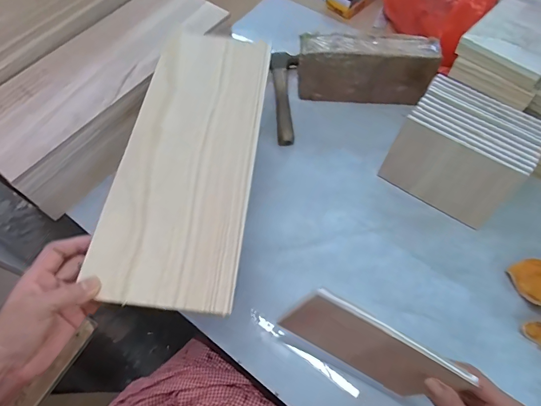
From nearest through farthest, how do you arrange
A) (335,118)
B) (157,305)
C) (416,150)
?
(157,305) → (416,150) → (335,118)

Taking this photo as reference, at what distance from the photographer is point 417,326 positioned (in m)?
0.428

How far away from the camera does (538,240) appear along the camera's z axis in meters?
0.482

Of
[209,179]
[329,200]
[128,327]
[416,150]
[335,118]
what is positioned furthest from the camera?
[128,327]

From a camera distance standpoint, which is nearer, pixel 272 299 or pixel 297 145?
pixel 272 299

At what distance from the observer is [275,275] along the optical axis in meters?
0.461

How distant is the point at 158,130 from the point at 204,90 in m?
0.088

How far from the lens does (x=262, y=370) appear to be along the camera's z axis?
0.416 metres

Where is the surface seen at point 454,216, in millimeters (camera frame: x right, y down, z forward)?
(256, 19, 492)

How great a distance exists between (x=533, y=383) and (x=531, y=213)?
22.0 centimetres

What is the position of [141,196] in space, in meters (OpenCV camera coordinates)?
(-0.145, -0.007, 0.399)

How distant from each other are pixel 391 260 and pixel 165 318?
88.1 centimetres

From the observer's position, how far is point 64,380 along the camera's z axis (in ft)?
3.512

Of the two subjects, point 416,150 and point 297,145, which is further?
point 297,145

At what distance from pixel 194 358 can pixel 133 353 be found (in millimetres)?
758

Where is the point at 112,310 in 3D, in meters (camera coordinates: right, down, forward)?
(-0.497, 0.337, 1.110)

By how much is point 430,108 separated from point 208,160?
11.69 inches

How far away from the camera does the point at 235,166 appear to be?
0.425m

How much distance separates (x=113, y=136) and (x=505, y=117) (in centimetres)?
53.4

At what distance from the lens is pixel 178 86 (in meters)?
0.479

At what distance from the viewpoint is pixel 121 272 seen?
1.176 feet

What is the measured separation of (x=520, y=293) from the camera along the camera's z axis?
0.440 meters

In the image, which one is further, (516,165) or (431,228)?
(431,228)
